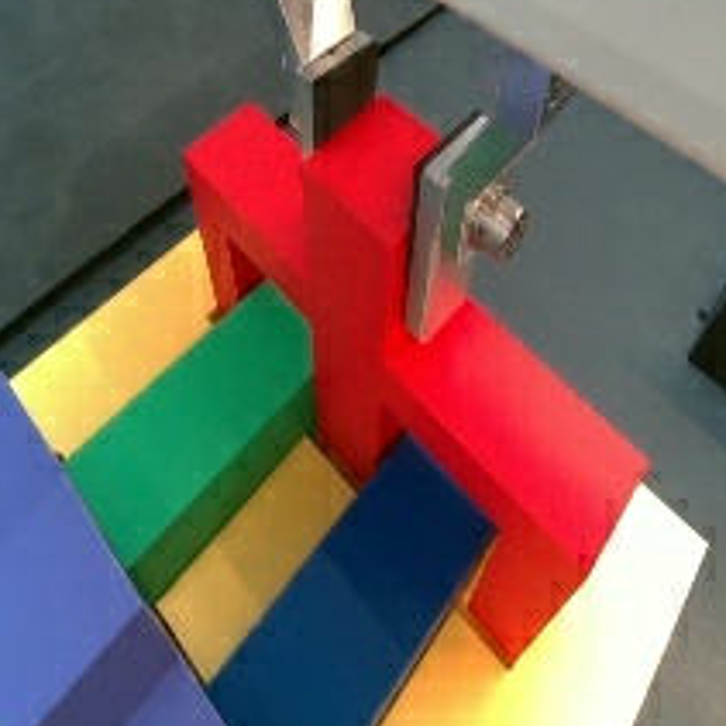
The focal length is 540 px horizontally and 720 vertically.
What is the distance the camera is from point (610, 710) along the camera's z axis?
17.3 cm

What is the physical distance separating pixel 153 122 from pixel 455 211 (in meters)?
0.268

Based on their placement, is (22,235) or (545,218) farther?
(545,218)

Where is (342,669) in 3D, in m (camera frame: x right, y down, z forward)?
(-0.006, 0.062, 0.145)

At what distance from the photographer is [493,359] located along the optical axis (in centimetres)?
14.6

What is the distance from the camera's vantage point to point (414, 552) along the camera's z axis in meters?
0.161

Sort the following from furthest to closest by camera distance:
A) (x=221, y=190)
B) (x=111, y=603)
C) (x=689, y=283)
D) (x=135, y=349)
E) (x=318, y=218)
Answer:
(x=689, y=283) > (x=135, y=349) > (x=221, y=190) > (x=318, y=218) > (x=111, y=603)

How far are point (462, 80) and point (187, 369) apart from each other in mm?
318

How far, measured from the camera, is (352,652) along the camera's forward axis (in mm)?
147

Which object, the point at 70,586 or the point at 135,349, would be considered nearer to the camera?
the point at 70,586

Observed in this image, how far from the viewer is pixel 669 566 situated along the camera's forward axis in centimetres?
19.5

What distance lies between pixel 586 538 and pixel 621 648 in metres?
0.078

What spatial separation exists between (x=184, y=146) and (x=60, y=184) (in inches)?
2.92

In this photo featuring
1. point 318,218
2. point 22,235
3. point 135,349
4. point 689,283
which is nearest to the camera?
point 318,218

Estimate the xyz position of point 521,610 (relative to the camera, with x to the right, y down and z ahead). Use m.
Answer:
(0.045, 0.053, 0.155)

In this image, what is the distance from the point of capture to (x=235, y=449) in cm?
17.6

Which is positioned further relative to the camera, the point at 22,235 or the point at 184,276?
the point at 22,235

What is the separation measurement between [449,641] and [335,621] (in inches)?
1.94

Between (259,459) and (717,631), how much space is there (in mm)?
211

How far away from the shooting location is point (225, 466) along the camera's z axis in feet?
0.570

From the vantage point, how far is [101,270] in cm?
31.3

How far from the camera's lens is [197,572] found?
17.7cm

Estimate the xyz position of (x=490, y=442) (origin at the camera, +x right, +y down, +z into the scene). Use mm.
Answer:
(31, 15, 134)
